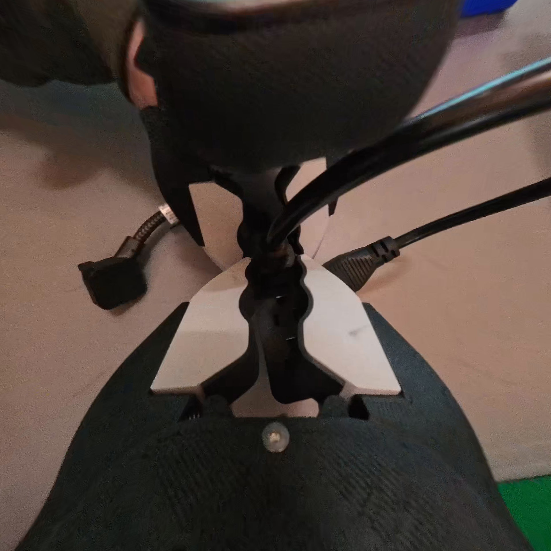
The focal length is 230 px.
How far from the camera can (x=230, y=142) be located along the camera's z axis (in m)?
0.04

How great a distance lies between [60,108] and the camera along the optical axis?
0.699ft

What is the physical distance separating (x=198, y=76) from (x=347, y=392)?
0.240 feet

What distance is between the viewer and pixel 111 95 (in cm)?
21.7

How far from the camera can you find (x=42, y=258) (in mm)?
193

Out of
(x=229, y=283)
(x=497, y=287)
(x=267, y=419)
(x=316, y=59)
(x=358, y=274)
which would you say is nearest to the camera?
(x=316, y=59)

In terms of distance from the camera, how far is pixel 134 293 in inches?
7.10

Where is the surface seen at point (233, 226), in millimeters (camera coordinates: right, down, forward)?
(-26, -29, 140)

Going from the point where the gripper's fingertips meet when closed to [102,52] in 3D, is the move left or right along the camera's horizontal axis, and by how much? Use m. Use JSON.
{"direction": "left", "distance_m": 0.085}

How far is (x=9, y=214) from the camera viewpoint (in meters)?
0.20

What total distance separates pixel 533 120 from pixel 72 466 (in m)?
0.39

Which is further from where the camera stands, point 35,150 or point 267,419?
point 35,150

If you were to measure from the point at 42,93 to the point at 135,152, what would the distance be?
108mm

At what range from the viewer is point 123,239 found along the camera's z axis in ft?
0.65

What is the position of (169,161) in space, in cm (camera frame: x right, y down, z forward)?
(-5.0, -5.3, 10.8)

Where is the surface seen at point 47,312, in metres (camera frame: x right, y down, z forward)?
(-0.185, 0.030, 0.187)

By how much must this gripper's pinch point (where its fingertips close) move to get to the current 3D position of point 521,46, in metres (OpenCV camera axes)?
(0.247, -0.221, 0.087)

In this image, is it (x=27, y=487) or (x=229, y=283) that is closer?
(x=229, y=283)

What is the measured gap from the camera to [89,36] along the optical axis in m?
0.12

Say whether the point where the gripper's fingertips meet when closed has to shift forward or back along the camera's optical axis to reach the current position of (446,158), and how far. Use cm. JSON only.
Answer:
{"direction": "forward", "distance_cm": 7.0}

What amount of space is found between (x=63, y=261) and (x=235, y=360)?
0.21 m

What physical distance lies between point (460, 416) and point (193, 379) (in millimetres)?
70

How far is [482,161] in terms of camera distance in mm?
214

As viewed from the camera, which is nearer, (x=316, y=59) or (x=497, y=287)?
(x=316, y=59)

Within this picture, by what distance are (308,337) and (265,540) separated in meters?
0.05

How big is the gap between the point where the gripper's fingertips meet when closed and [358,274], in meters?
0.06

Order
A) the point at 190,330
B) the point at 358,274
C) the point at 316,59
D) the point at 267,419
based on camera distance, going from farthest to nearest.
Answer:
1. the point at 358,274
2. the point at 190,330
3. the point at 267,419
4. the point at 316,59
